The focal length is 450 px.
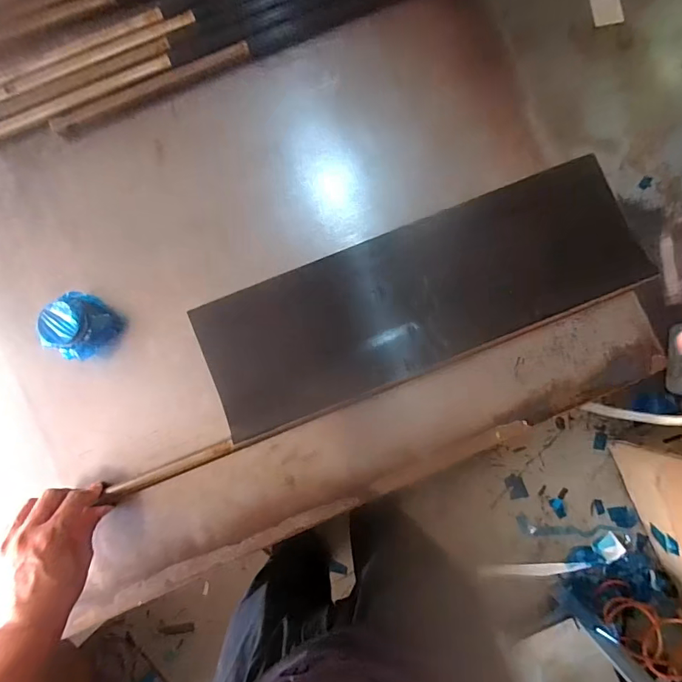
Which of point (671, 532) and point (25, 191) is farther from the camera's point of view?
point (671, 532)

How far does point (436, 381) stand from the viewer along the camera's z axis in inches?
21.00

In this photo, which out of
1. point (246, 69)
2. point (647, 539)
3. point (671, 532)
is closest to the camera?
point (246, 69)

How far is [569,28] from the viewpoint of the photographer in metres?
1.350

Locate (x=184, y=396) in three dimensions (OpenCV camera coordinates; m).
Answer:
(-0.189, 0.067, 0.538)

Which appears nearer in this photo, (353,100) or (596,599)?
(353,100)

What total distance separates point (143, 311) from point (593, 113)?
1.463 metres

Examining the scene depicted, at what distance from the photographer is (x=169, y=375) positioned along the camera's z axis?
0.540 meters

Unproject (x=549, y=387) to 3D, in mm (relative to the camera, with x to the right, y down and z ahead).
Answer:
(256, 57, 547)

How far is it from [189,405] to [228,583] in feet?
3.535

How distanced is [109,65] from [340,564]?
1.237 meters

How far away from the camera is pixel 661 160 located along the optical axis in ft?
4.366

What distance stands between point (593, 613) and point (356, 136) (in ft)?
4.760

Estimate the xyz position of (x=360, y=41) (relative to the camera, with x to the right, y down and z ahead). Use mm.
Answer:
(25, -380, 566)

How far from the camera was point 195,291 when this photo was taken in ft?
1.769

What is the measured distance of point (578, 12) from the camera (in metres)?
1.345

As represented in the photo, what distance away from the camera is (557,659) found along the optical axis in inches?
48.61

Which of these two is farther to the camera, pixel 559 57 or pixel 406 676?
pixel 559 57

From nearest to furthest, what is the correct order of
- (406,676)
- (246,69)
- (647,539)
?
(406,676) < (246,69) < (647,539)

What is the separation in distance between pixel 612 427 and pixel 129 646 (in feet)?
5.153

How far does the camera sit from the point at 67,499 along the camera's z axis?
1.579ft

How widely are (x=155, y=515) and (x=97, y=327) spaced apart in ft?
0.777

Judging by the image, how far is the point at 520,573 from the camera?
51.61 inches
